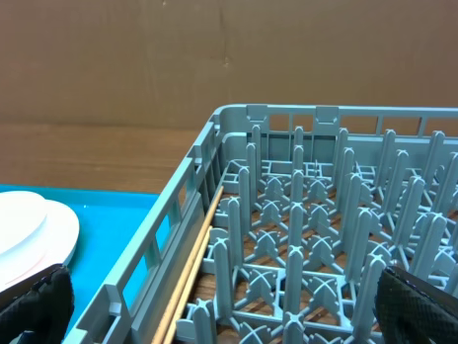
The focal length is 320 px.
Q1. Going 0.3 m along the direction the fingers point: short of the wooden stick at (191,266) still?
(A) No
(B) Yes
A1. (A)

Q2. Tell me whether the jaws would still fall short of the tray at (111,212) once pushed 0.2 m along their axis.
(A) No
(B) Yes
A2. (B)

Q3. Does the TCP fall short of the dish rack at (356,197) after 0.24 m along its heading?
(A) Yes
(B) No
A3. (B)

